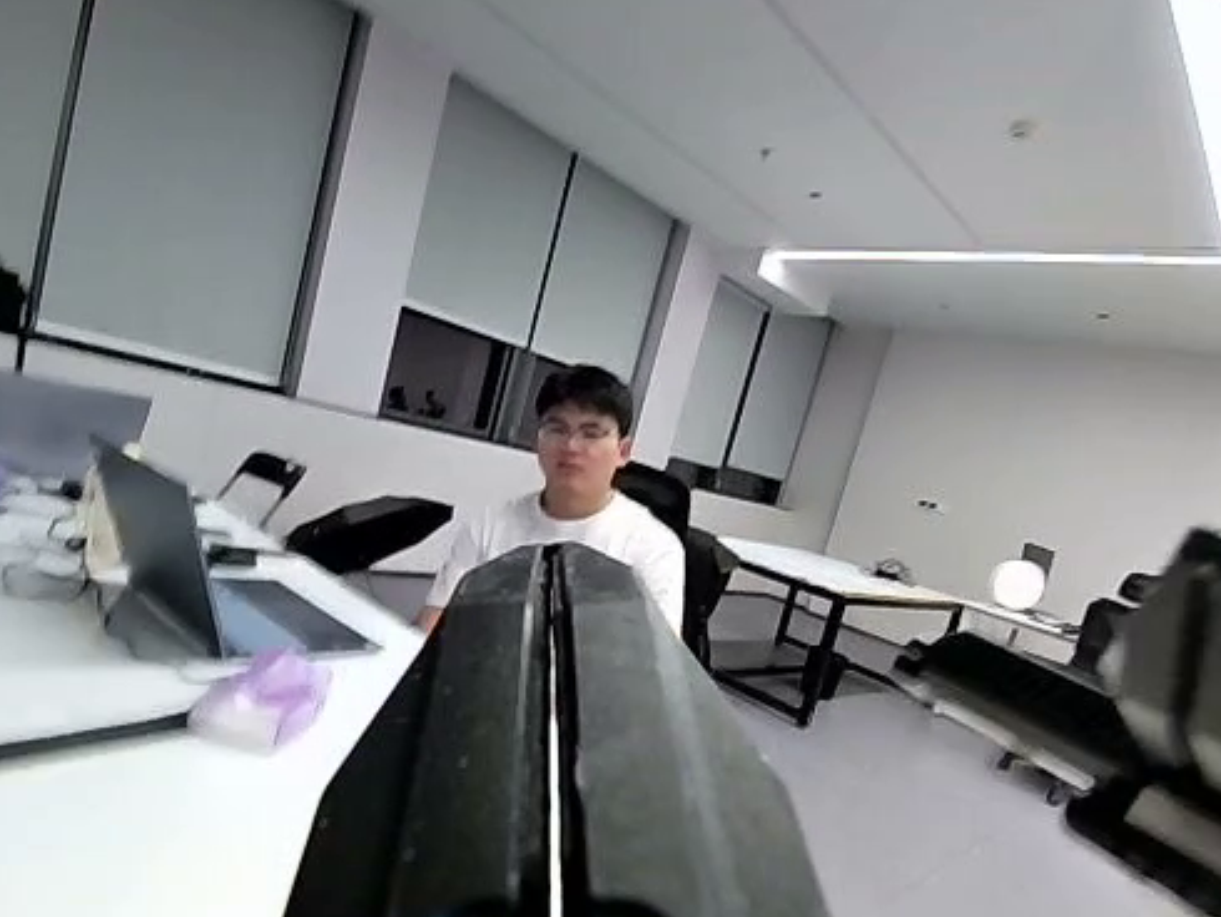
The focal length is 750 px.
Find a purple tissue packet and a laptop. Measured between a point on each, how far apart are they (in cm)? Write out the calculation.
Purple tissue packet: at (260, 708), depth ≈ 76.6 cm
Laptop: at (143, 504), depth ≈ 97.8 cm
Gap across the image ≈ 31.0 cm
Depth gap = 97.8 - 76.6 = 21.2 cm
Straight-line distance = √(gap across the image² + depth gap²) = √(31.0² + 21.2²) = 37.6 cm
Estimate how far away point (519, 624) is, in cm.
7.4
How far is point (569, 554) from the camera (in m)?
0.094
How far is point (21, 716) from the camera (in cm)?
71.0
